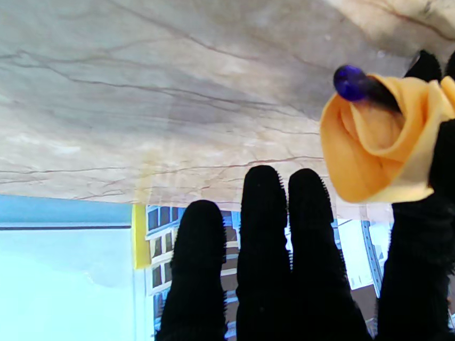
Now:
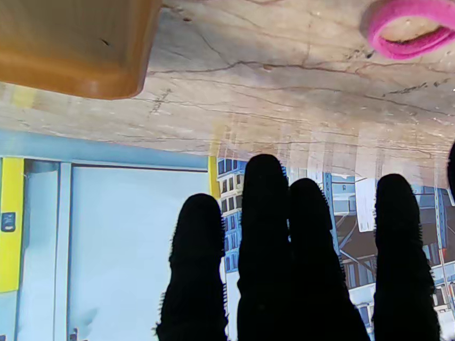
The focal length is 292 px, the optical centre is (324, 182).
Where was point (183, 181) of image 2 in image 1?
[94, 245]
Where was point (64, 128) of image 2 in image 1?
out of view
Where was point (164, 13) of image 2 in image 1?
out of view
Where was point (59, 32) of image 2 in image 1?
out of view
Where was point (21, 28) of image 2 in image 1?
out of view
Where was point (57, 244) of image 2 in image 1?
out of view
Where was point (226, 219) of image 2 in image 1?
[164, 296]
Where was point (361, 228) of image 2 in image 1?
[353, 285]
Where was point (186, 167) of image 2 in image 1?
[98, 223]
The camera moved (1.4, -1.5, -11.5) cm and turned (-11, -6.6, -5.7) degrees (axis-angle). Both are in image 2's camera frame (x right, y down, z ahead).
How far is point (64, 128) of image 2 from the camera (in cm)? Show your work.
In image 1: out of view, so can't triangulate
Depth ≈ 29.2 cm
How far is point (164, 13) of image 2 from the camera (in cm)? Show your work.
In image 1: out of view, so can't triangulate
Depth ≈ 12.3 cm
